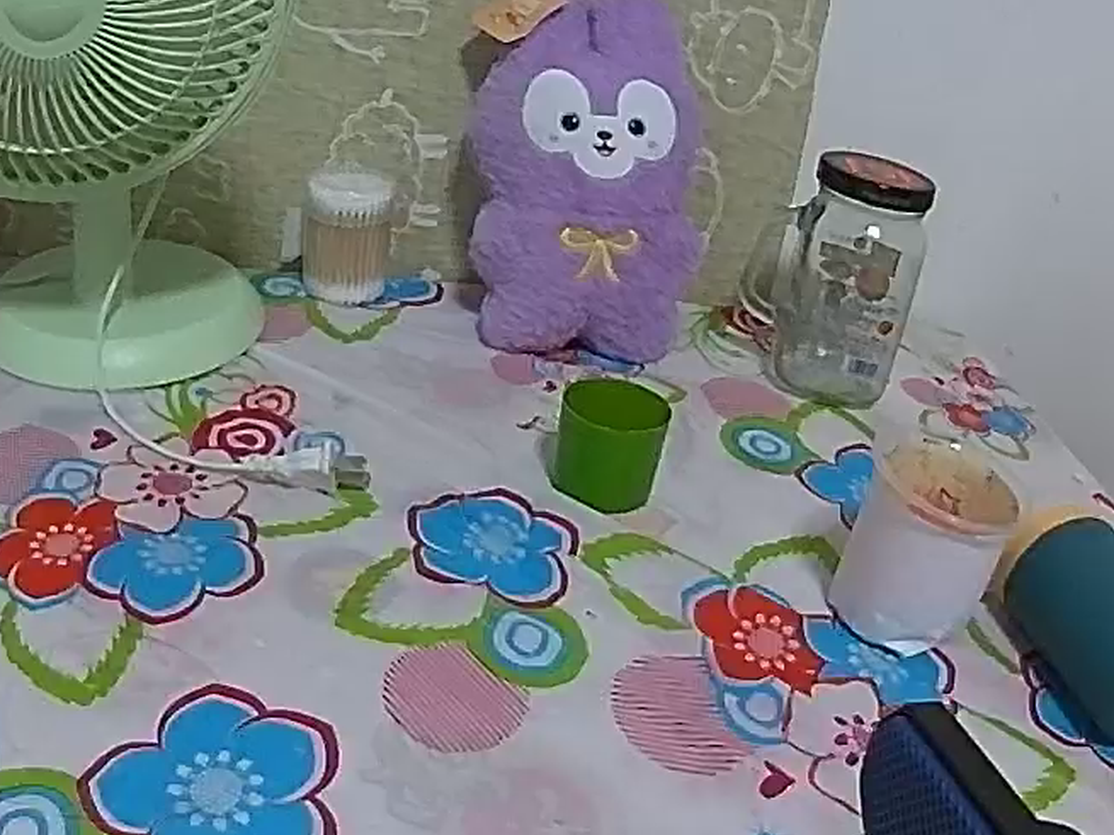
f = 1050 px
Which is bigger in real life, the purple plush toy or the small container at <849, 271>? the purple plush toy
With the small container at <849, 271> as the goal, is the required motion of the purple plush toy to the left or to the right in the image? right
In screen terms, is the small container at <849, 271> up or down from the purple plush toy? down
